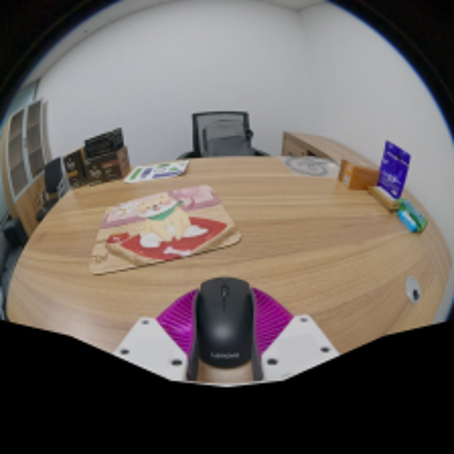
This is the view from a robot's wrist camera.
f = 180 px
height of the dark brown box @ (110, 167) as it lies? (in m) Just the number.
0.083
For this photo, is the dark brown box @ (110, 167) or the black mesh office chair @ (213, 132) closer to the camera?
dark brown box
